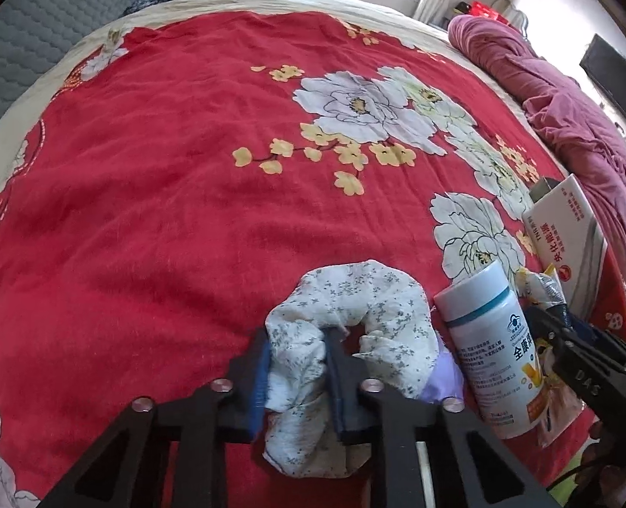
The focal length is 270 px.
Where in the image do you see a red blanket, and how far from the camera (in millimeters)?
[155,187], 140 millimeters

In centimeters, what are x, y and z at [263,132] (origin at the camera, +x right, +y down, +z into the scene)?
(-3.6, -9.3, 18.4)

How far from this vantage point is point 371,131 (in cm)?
22.2

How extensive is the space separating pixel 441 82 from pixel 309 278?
473 mm

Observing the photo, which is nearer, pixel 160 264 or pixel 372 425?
pixel 372 425

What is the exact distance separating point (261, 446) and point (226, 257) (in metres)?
0.093

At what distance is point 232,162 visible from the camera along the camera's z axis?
0.159m

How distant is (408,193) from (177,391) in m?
0.193

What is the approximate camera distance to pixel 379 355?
97 millimetres

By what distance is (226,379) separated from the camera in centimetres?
7.7

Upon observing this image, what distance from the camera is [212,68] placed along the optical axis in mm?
232

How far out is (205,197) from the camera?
0.143 meters

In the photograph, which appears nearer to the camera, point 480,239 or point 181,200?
point 181,200

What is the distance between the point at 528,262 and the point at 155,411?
0.284 m

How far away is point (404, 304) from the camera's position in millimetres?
116

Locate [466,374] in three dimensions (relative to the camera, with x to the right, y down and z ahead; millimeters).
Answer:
(93, 71, 128)

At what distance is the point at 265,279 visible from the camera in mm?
129

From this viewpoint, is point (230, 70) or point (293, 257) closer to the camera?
point (293, 257)
